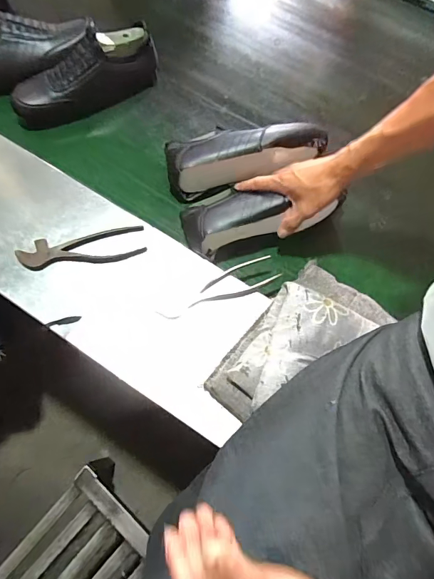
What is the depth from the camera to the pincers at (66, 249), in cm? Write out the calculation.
Opposite edges: (21, 264), (145, 247)
Actual span parallel to the image plane: about 19.5 cm
Span in the image = sqrt((145 - 21)^2 + (264 - 247)^2) = 125 px
Focal length: about 400 px
Depth = focal length * actual span / span in the image = 400 * 19.5 / 125 = 62.4 cm
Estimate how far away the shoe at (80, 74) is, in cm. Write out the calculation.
Opposite edges: (13, 109), (154, 44)
Actual span parallel to the image plane: about 28.5 cm
Span in the image = sqrt((154 - 13)^2 + (109 - 44)^2) = 155 px
Depth = focal length * actual span / span in the image = 400 * 28.5 / 155 = 73.5 cm
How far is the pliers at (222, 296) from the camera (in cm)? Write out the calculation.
Opposite edges: (162, 317), (279, 273)
Actual span parallel to the image plane: about 18.8 cm
Span in the image = sqrt((279 - 162)^2 + (317 - 273)^2) = 125 px
Depth = focal length * actual span / span in the image = 400 * 18.8 / 125 = 60.2 cm
